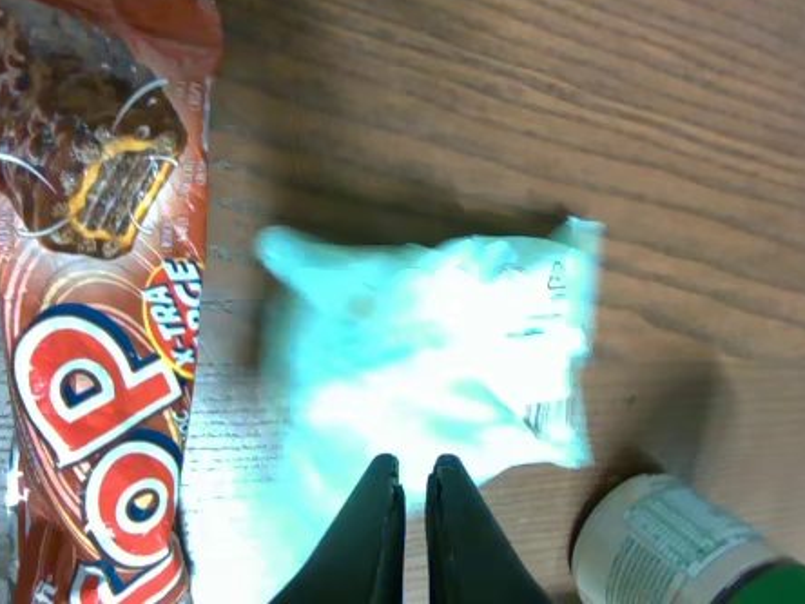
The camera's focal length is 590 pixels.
required lateral move for the labelled container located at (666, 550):
right
lateral correction for the packet located at (98, 42) (centimetres; count right as positive):
-6
the packet located at (98, 42) axial distance ahead of gripper (centimetres):
6
